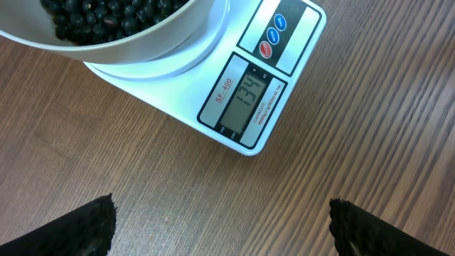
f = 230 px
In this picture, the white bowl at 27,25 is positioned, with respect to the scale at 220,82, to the left.
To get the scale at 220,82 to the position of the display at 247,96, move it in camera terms 0.023 meters to the right, 0.011 meters down and 0.002 meters forward.
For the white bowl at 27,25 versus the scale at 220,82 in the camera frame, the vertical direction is up.
